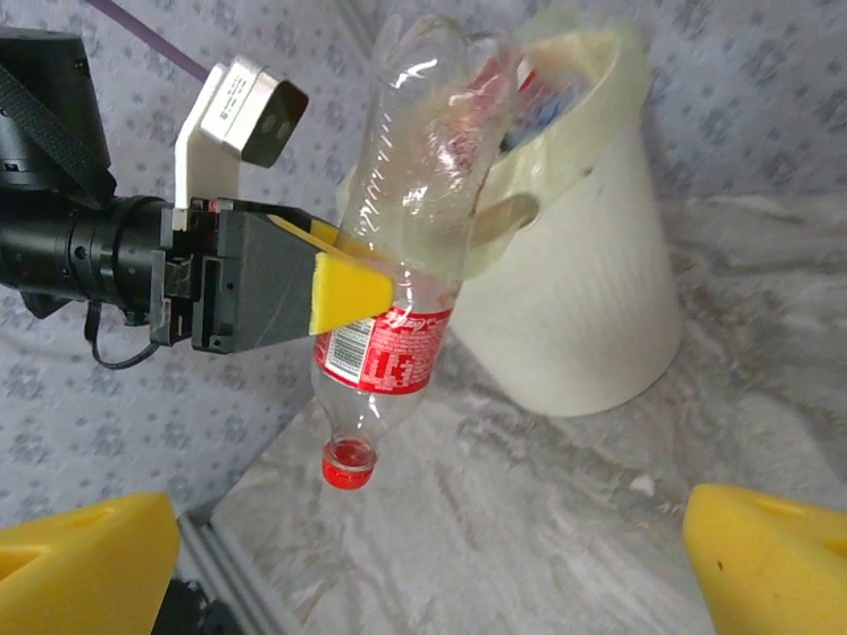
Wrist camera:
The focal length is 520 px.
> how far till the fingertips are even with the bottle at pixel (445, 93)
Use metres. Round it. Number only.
0.16
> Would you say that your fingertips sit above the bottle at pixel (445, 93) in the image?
no
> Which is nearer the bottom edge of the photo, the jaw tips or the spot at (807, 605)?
the spot at (807, 605)
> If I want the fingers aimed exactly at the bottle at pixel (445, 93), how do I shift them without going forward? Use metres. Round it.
right: 0.01 and up: 0.07
